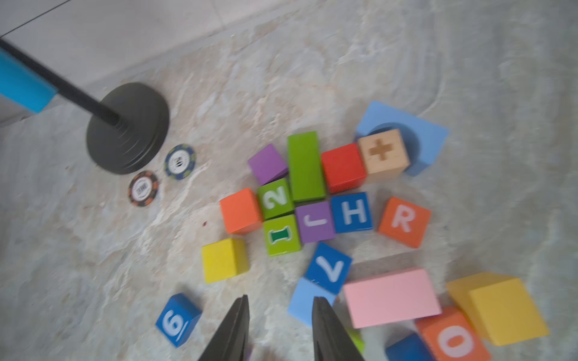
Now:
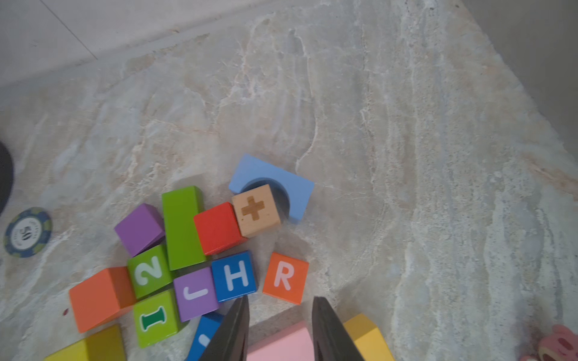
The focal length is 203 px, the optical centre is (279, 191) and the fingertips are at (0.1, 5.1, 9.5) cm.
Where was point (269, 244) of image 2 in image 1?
[383, 191]
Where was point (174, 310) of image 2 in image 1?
[297, 231]
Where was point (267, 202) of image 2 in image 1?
[396, 145]
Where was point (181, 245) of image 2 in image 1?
[303, 179]
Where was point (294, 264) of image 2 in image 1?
[415, 210]
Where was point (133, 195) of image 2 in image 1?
[258, 139]
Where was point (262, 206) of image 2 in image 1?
[391, 148]
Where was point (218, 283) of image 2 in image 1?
[336, 216]
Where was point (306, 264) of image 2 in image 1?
[428, 212]
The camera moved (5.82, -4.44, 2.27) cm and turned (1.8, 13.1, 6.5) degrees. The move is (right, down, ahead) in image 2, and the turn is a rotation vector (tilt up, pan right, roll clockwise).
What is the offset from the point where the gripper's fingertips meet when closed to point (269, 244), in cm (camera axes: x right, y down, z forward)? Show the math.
Match in image 1: (383, 191)
Lens distortion: small
Corrected for the turn = (383, 191) rotated by (-1.8, -13.1, -6.5) degrees = (330, 189)
Disparity in x = 330 - 269 = 61 px
Pixels from centre = 330 - 279 = 51 px
Depth = (focal length * move right - pixels from centre * move ahead) / disparity = (203 * 5.82 - 51 * 2.27) / 61 = (1181.46 - 115.77) / 61 = 1065.69 / 61 = 17.5 cm
Right of the camera ~ -0.9 cm
Down from the camera ~ 4.2 cm
From the fingertips = (right, down, depth) - fingertips = (-0.9, 4.2, 17.5) - (0.1, 5.1, 9.5) = (-1.0, -0.9, 8.0) cm
Between the fingers? no
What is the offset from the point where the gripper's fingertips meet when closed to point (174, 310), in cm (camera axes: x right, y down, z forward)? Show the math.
Match in image 1: (297, 231)
Lens distortion: small
Corrected for the turn = (297, 231) rotated by (-1.8, -13.1, -6.5) degrees = (255, 238)
Disparity in x = 255 - 174 = 81 px
Pixels from centre = 255 - 279 = -24 px
Depth = (focal length * move right - pixels from centre * move ahead) / disparity = (203 * 5.82 - (-24) * 2.27) / 81 = (1181.46 - (-54.48)) / 81 = 1235.94 / 81 = 15.3 cm
Right of the camera ~ -8.0 cm
Down from the camera ~ 8.4 cm
From the fingertips = (right, down, depth) - fingertips = (-8.0, 8.4, 15.3) - (0.1, 5.1, 9.5) = (-8.1, 3.3, 5.8) cm
Between the fingers? no
